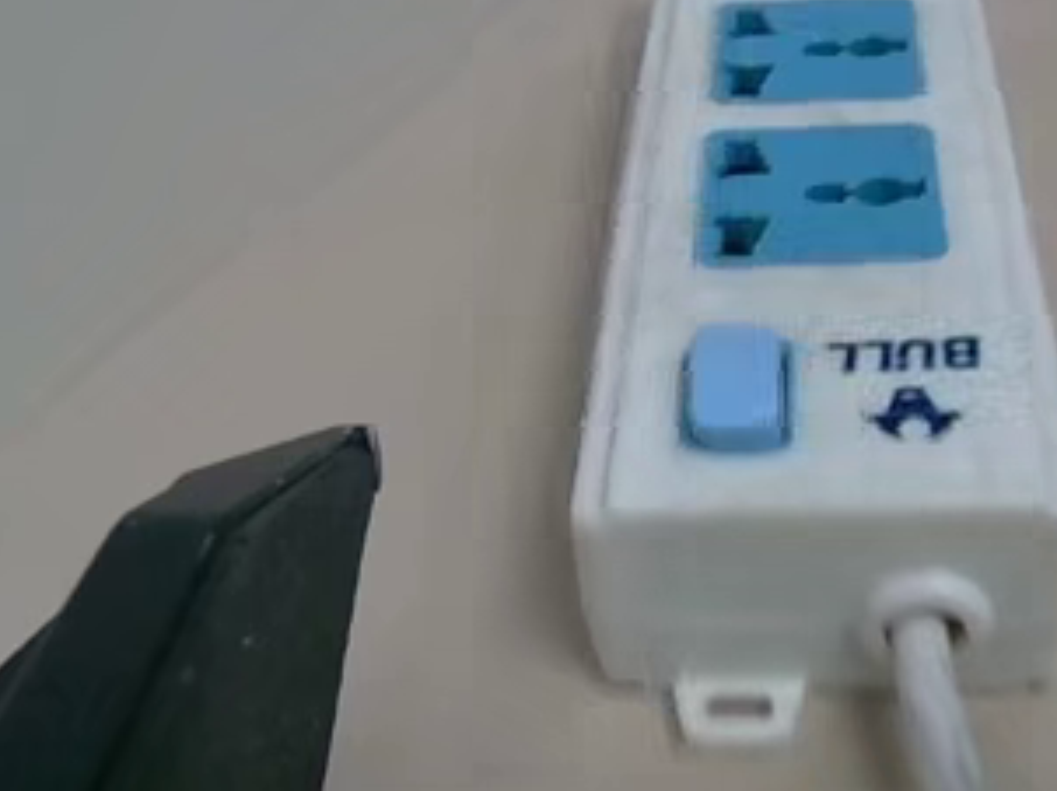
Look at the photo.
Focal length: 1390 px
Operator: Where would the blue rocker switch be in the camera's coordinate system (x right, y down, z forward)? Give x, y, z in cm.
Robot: [0.5, -0.2, 16.2]
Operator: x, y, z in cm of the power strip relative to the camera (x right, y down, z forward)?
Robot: [1.5, 0.8, 15.7]
